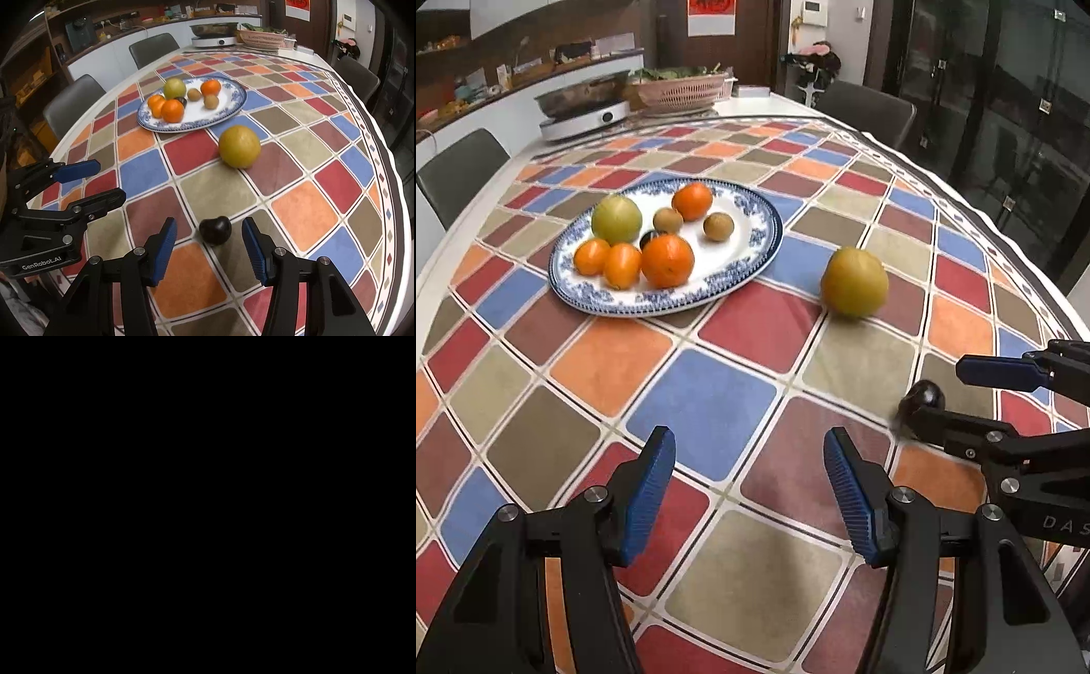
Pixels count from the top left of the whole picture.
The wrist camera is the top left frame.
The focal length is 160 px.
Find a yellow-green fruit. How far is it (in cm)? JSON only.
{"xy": [239, 146], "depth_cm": 16.3}
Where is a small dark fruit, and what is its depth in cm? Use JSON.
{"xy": [216, 230], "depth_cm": 13.5}
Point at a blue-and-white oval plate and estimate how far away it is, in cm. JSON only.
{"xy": [228, 113], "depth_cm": 23.6}
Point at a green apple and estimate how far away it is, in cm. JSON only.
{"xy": [175, 88], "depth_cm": 27.7}
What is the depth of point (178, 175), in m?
0.20
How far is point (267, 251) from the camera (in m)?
0.07
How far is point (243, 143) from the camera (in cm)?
16.3
